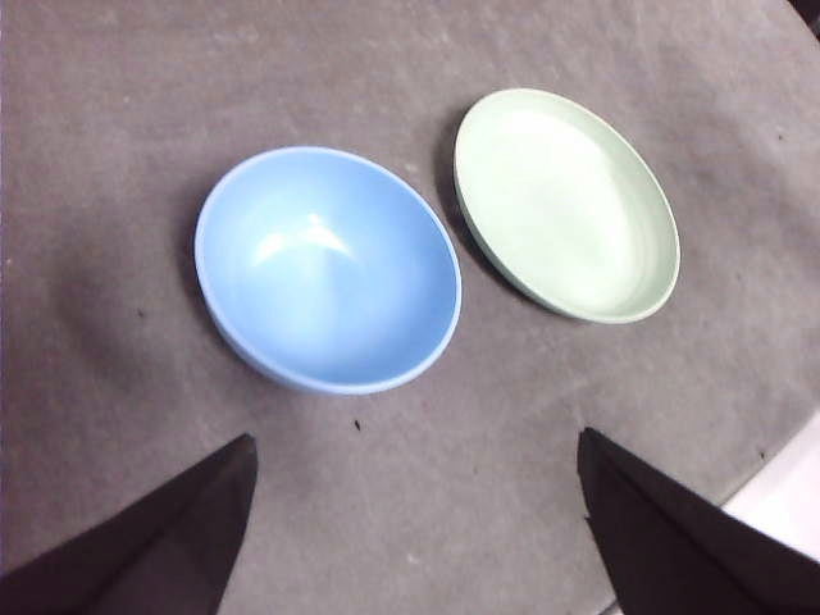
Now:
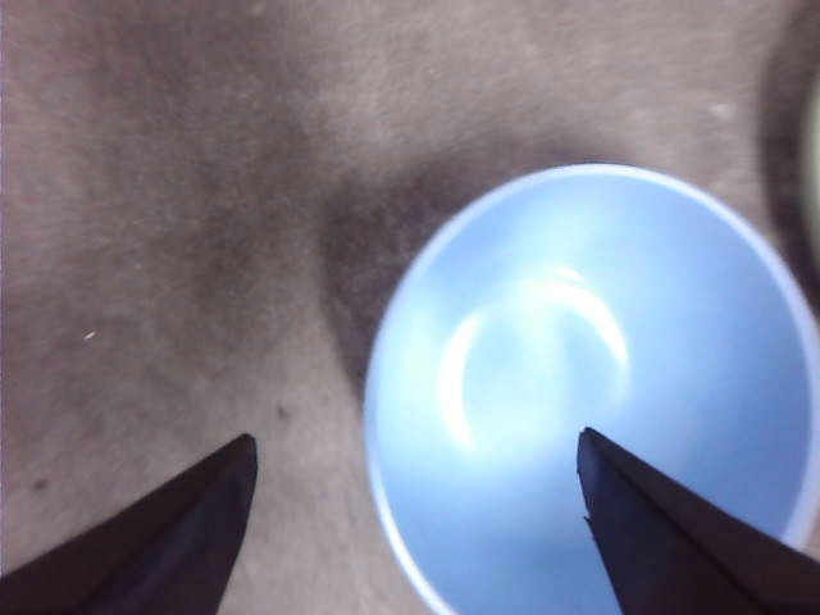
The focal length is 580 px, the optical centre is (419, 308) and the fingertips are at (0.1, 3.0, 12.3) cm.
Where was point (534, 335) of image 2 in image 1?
[303, 258]
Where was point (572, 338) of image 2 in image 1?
[326, 260]
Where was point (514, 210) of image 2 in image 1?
[278, 170]
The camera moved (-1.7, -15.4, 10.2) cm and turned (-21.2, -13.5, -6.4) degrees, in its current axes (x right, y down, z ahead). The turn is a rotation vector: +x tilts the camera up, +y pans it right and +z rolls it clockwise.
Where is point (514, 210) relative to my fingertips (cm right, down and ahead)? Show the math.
Match in image 1: (278, 170)
Lens distortion: small
Corrected for the turn = (278, 170) rotated by (21.2, 13.5, 6.4) degrees = (438, -94)
Disparity in y = -94 − 210 = -304 px
Pixels from centre = -94 − 308 = -402 px
Depth = (focal length × move down − pixels from centre × move ahead) / disparity = (580 × (-15.4) − (-402) × 10.2) / (-304) = (-8932 − (-4100.4)) / (-304) = -4831.6 / (-304) = 15.9 cm
Right of the camera = (x − centre x) × depth / focal length = (514 − 419) × 15.9 / 580 = 2.6 cm
Down from the camera = (y − centre y) × depth / focal length = (210 − 308) × 15.9 / 580 = -2.7 cm
Offset = (right, down, depth) − fingertips = (2.6, -2.7, 15.9) − (0.1, 3.0, 12.3) = (2.5, -5.7, 3.6) cm
Between the fingers? no
